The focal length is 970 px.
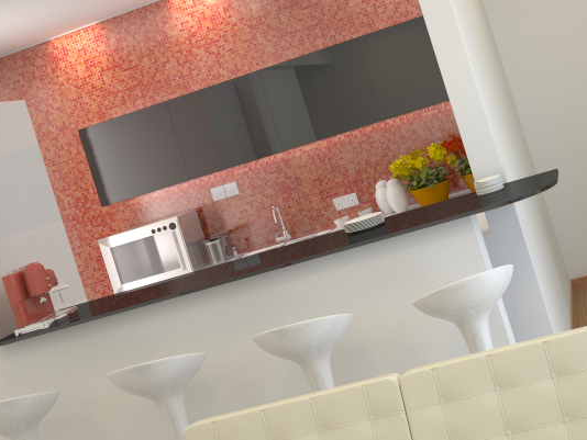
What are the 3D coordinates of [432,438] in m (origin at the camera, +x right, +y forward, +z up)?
(0.44, 3.13, -0.69)

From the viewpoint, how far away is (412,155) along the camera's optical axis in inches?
300

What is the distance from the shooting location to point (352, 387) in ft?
10.6

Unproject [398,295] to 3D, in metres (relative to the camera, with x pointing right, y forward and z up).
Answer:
(0.49, 4.61, -0.35)

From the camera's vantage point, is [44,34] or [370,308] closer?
[370,308]

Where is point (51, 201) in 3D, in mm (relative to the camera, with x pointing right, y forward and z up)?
(-1553, 6359, 126)

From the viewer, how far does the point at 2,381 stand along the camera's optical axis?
5.27m

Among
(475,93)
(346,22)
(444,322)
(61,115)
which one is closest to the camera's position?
(444,322)

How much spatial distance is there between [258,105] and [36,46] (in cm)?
218

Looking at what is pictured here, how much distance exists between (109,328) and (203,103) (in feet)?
9.79

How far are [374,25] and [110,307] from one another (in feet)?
11.5

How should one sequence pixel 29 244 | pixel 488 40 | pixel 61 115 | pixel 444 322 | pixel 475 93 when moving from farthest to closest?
pixel 61 115 > pixel 488 40 > pixel 29 244 > pixel 475 93 > pixel 444 322

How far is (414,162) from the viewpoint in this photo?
23.4 feet

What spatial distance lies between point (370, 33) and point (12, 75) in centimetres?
325

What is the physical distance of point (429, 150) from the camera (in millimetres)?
7011

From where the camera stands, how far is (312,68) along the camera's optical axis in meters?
7.35

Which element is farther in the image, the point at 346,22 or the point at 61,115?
the point at 61,115

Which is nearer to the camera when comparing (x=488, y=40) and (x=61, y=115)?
(x=488, y=40)

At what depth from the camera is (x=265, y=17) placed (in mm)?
7752

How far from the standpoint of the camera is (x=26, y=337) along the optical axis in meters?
5.06

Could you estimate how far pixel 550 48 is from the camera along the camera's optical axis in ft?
23.6

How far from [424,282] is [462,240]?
27 centimetres

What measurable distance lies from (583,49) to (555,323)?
8.84 feet
